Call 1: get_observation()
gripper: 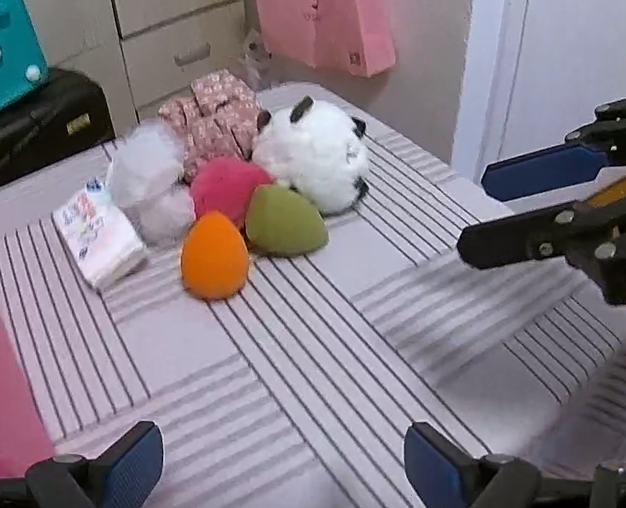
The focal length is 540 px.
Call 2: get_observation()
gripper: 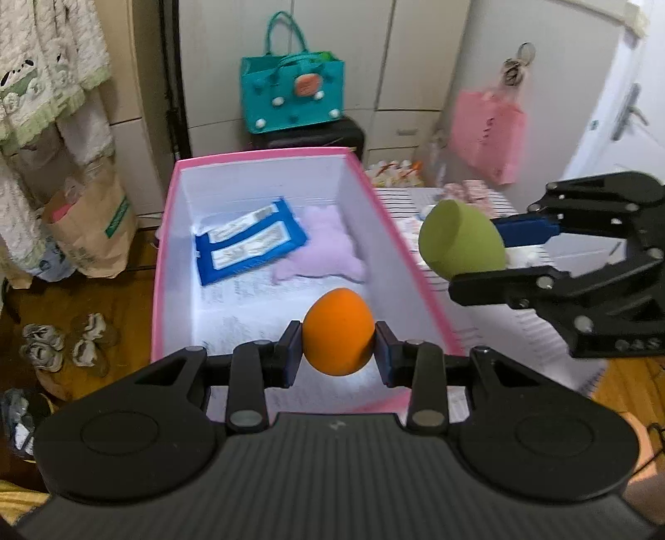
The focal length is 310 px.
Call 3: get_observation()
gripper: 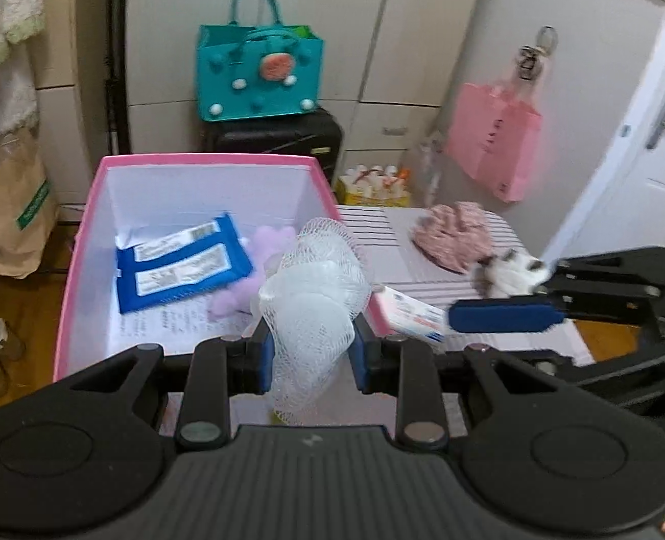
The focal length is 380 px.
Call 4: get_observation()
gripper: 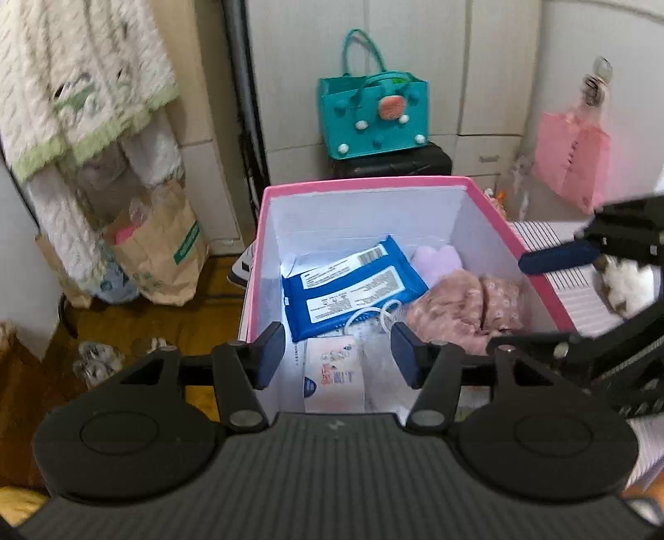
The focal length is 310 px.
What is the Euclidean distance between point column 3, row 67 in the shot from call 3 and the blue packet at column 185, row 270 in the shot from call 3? 879 millimeters
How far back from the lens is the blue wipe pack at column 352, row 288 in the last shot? The depth is 290 millimeters.
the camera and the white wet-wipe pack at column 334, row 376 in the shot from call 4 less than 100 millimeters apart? no
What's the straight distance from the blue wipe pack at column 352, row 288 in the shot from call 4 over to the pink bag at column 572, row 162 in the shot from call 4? ~925 millimeters
